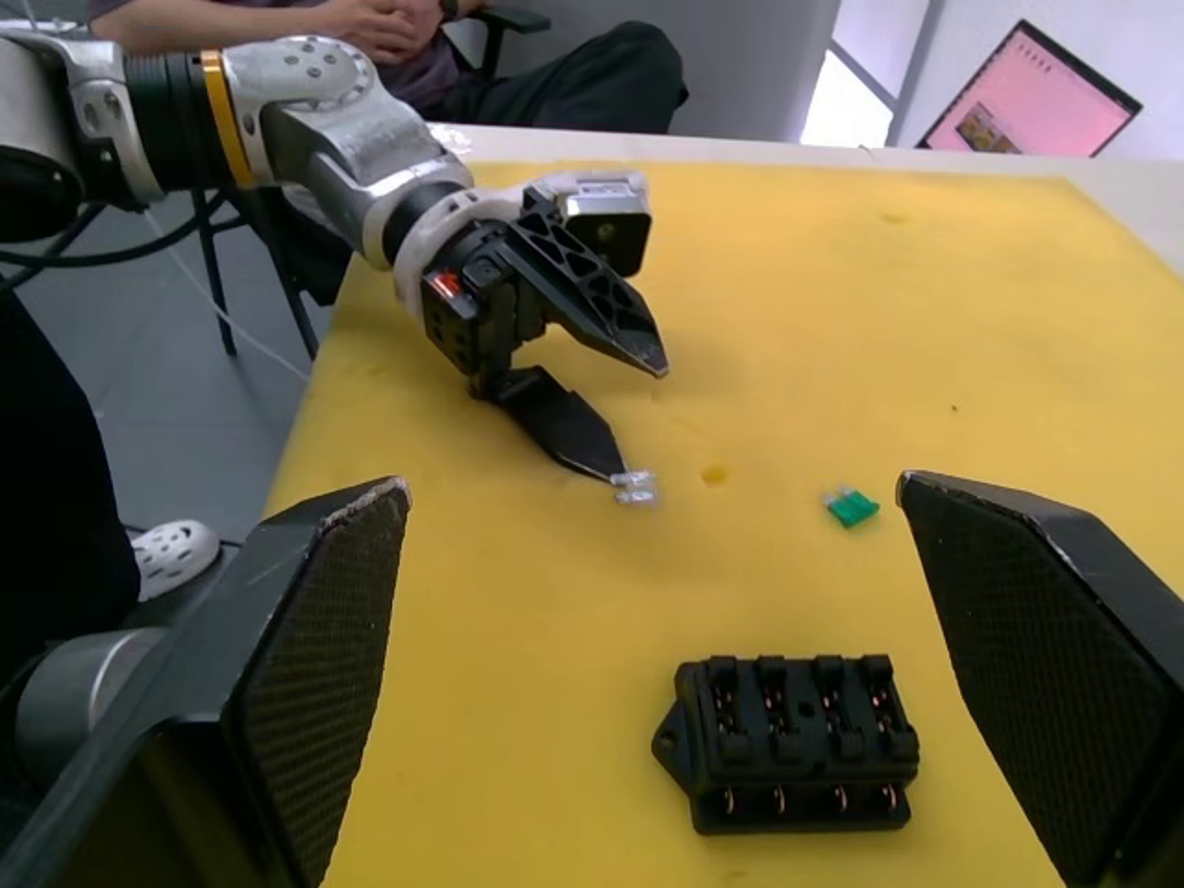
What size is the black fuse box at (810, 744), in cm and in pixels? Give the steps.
Physical size ≈ 7.6 cm
Endpoints: (652, 746), (918, 743)
Apparent size = √((918 − 652)² + (746 − 743)²) = 266 px
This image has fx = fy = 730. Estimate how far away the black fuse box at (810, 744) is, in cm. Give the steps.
Depth = focal length × physical size ÷ apparent size = 730 × 7.6 ÷ 266 = 20.9 cm
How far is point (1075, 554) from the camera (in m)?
0.070
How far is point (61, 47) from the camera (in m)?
0.283
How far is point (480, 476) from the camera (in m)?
0.300
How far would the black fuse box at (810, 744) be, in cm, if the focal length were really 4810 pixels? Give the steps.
Depth = focal length × physical size ÷ apparent size = 4810 × 7.6 ÷ 266 = 137.4 cm
